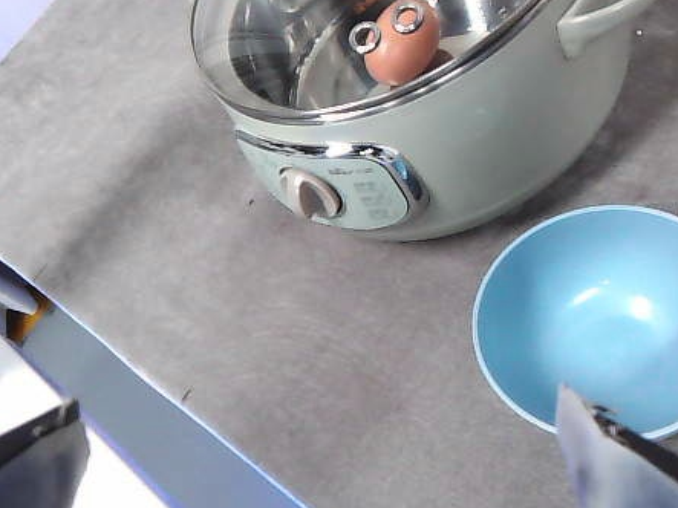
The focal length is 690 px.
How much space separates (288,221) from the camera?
509mm

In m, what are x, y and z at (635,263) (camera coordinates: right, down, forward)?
(0.151, 0.005, 0.355)

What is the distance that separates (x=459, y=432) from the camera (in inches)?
14.77

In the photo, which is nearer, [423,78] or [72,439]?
[72,439]

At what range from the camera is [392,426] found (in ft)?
1.291

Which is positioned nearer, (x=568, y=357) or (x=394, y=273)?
(x=568, y=357)

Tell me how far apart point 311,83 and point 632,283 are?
253 millimetres

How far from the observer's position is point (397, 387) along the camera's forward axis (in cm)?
40.4

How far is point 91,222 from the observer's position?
0.603 m

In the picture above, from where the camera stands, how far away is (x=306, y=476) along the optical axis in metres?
0.398

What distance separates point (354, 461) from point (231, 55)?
0.838 feet

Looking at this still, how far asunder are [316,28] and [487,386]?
27.6cm

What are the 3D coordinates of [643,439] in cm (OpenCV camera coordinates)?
(5.0, 3.1, 11.4)

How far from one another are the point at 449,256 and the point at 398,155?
0.104m

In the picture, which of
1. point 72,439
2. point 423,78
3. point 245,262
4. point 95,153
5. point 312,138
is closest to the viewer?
point 72,439

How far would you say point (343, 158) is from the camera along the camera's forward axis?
35.8 centimetres

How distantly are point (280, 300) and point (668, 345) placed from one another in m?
0.241

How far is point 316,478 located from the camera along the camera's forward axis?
1.300ft

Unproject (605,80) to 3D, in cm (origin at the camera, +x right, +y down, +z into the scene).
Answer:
(14.4, -9.4, 38.3)

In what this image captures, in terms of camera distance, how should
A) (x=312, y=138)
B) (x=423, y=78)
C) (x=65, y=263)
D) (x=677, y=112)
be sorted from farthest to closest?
(x=65, y=263) > (x=677, y=112) > (x=312, y=138) > (x=423, y=78)

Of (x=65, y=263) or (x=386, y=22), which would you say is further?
(x=65, y=263)

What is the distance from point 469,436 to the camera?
372 mm
